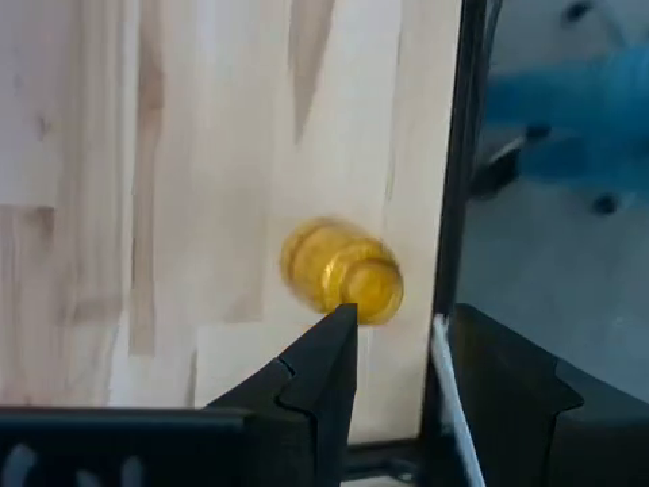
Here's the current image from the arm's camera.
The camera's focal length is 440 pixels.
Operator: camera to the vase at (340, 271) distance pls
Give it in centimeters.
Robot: 24.7 cm
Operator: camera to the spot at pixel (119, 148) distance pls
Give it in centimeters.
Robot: 29.5 cm
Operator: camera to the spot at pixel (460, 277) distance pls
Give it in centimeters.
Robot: 36.9 cm
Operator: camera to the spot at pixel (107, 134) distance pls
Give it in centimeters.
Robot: 29.3 cm
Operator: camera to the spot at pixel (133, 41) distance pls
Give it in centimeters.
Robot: 29.0 cm
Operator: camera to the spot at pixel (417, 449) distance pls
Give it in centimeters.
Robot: 35.9 cm
